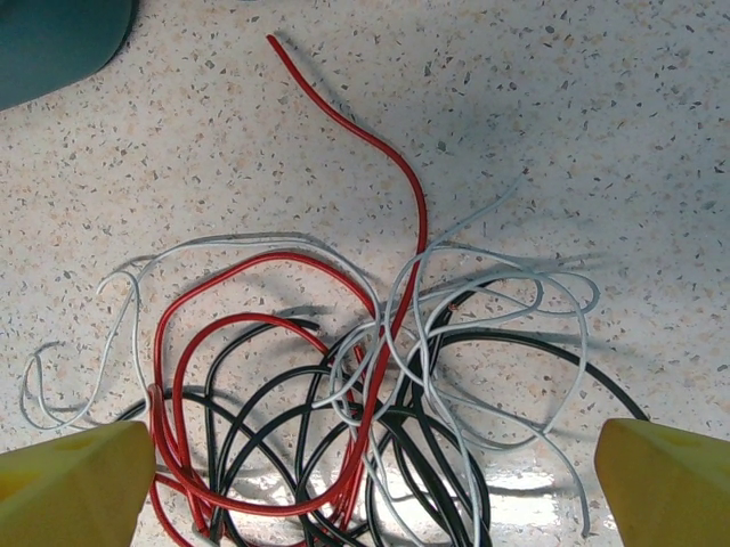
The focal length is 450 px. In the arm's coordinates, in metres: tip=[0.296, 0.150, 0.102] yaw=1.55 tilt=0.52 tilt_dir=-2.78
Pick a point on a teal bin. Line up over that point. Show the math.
Teal bin: at (57, 42)
Going straight down, the gripper lands at: (414, 374)
Gap right in the image ~ -0.138 m
Gap up in the image ~ 0.131 m
Image right, in the arm's axes = (cos(yaw), sin(yaw)) = (cos(1.55), sin(1.55)) = (0.021, 1.000)
Image up, in the arm's axes = (-sin(yaw), cos(yaw)) = (-1.000, 0.021)
Move = gap right * image right + gap up * image up = -0.138 * (0.021, 1.000) + 0.131 * (-1.000, 0.021) = (-0.134, -0.135) m
New position = tip + move = (0.296, 0.150) + (-0.134, -0.135) = (0.162, 0.015) m
Length of the move = sqrt((-0.134)**2 + (-0.135)**2) = 0.190 m
Lined up before the move (within 0.02 m)? 0.190 >= 0.02, so no
